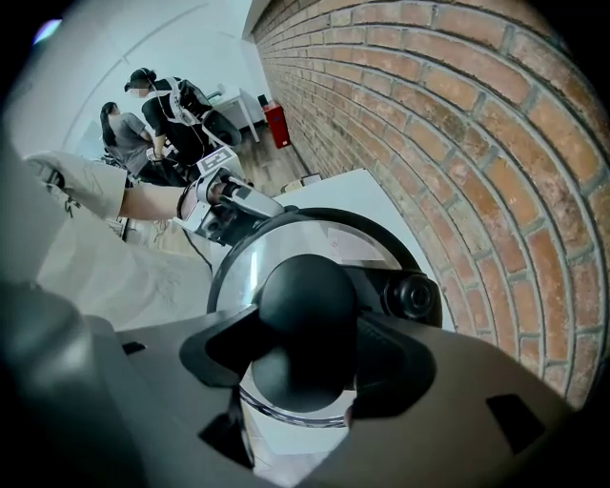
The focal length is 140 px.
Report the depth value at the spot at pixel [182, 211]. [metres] 0.218 m.
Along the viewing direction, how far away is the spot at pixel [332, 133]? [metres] 0.590 m.
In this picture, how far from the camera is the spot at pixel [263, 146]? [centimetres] 187.6 cm.
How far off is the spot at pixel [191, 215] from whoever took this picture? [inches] 7.4 in.
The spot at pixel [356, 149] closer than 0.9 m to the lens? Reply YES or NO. YES.
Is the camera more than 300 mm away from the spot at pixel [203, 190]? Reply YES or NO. NO.
